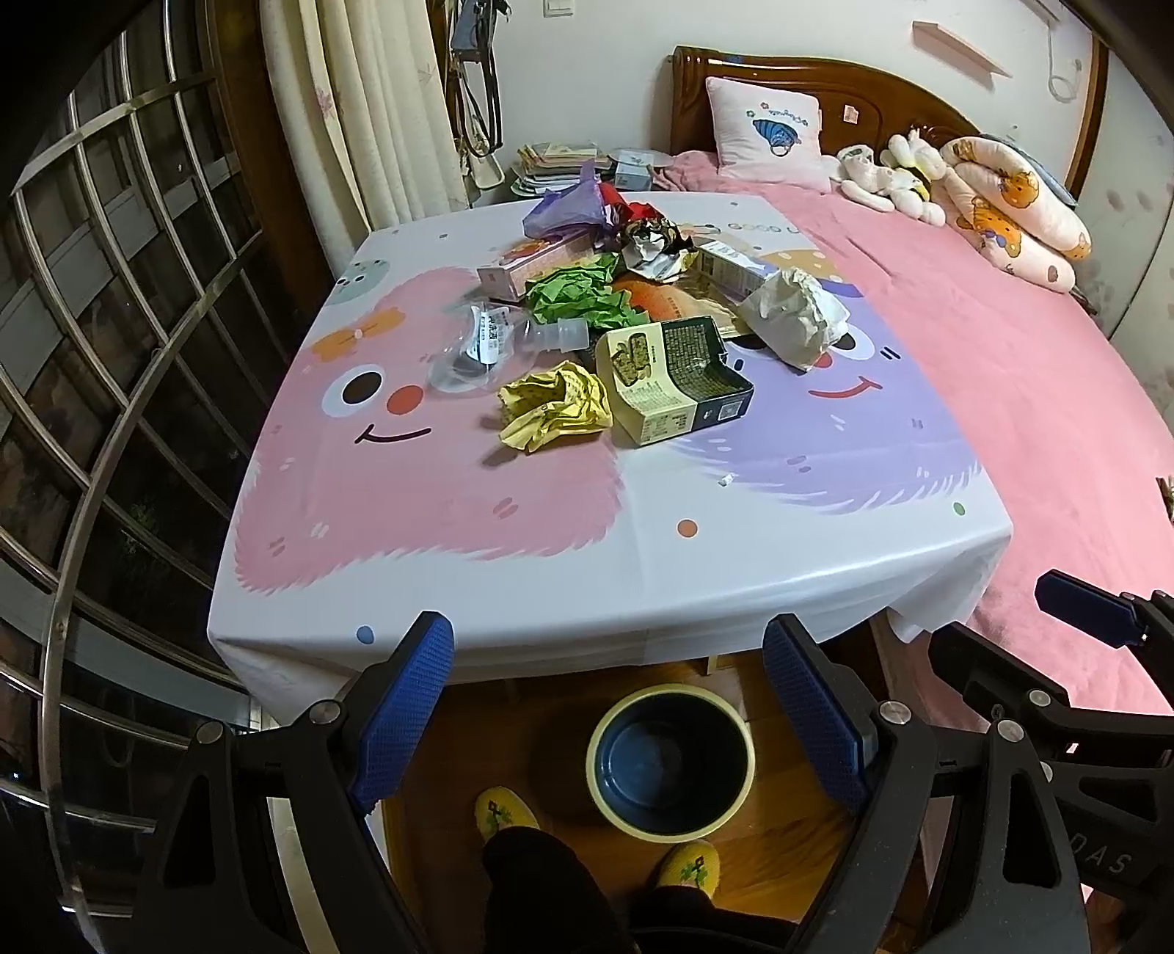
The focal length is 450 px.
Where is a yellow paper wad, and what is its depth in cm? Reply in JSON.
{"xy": [555, 408], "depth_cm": 29.0}
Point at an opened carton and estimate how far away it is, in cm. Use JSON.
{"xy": [676, 379], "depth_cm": 31.4}
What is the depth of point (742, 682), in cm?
83.5
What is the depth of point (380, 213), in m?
0.699
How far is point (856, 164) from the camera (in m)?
0.998
